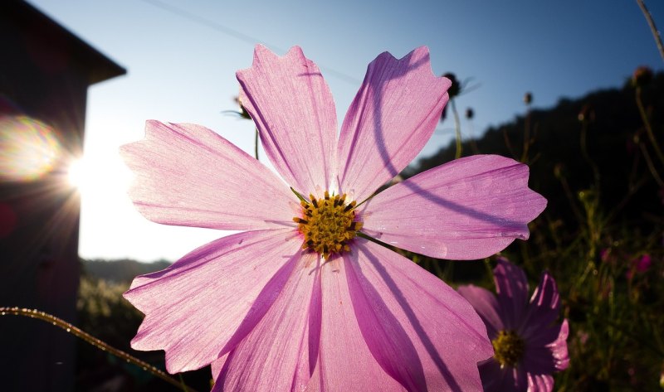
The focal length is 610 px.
At its longest, the pink petal @ column 456, row 208 measures roughly 3.3 centimetres.
The flower disc florets @ column 328, row 224 is approximately 1.4 centimetres in width.
Width-wise, the pink petal @ column 456, row 208 comes in at 1.8 centimetres.
The z-distance from the camera to the flower disc florets @ column 328, row 224 is 13.6 centimetres.
